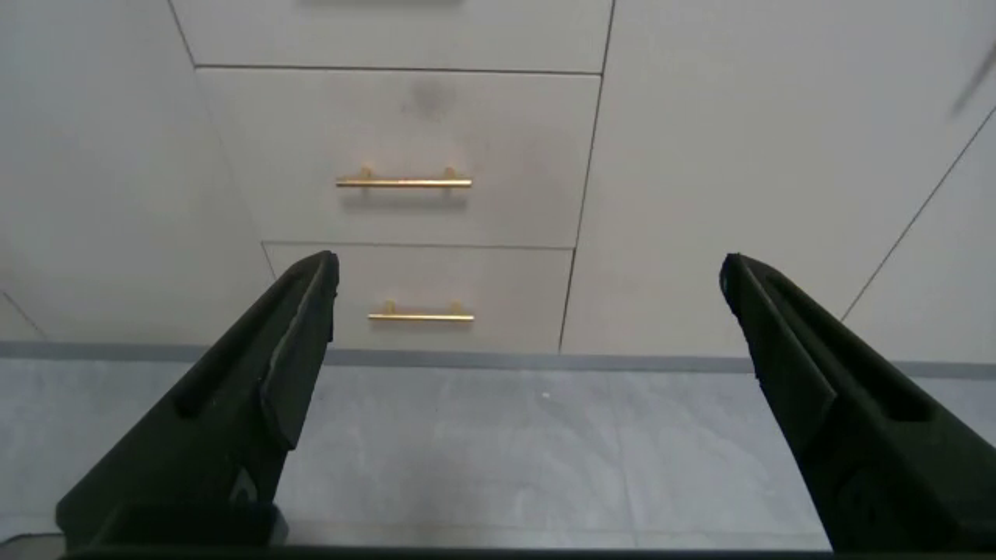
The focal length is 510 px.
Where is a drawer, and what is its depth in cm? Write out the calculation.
Pixel: (316, 125)
Endpoints: (229, 154), (585, 161)
Size in pixels = √((585 − 229)² + (161 − 154)²) = 356 px
Physical size ≈ 41.7 cm
Distance from the camera = focal length × physical size ÷ size in pixels = 510 × 41.7 ÷ 356 = 59.7 cm
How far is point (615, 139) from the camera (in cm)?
58.3
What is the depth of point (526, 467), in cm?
76.3
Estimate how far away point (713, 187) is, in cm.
63.1
